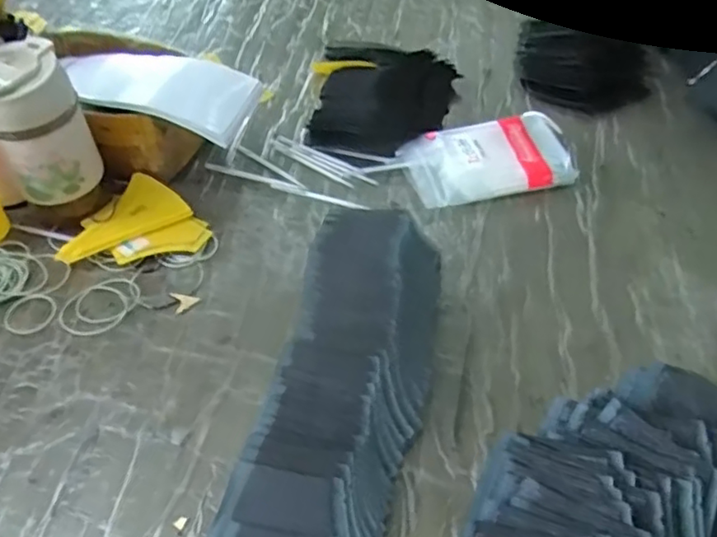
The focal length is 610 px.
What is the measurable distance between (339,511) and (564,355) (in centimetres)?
22.1

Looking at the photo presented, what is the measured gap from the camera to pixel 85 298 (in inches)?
20.93

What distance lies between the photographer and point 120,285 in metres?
0.54

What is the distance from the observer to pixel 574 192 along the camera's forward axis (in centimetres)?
62.4

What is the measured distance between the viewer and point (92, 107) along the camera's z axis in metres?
0.57

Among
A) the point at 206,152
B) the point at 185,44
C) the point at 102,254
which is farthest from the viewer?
the point at 185,44

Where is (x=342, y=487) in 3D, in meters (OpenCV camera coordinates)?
(-0.011, 0.145, 0.403)

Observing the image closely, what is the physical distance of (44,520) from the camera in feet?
1.33

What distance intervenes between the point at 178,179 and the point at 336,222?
20.6 centimetres

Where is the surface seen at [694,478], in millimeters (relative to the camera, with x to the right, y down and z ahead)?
(205, 128, 371)

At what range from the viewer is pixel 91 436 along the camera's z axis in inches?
17.60

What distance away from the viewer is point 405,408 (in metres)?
0.45

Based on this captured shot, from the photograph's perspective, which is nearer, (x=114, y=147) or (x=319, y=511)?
(x=319, y=511)

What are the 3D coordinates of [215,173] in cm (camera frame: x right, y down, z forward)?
(-15.4, -10.2, 65.4)

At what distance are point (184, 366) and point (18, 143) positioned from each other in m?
0.23

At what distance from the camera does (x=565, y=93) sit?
742mm

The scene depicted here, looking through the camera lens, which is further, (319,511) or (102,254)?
(102,254)

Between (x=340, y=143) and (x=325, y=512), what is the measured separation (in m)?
0.40

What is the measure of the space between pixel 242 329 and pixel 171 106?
0.853ft

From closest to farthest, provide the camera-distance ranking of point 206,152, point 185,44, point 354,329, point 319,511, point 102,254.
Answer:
point 319,511 < point 354,329 < point 102,254 < point 206,152 < point 185,44

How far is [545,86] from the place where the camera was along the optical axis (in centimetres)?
74.1

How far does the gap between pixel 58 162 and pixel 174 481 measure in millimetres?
294

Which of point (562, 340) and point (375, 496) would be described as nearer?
point (375, 496)
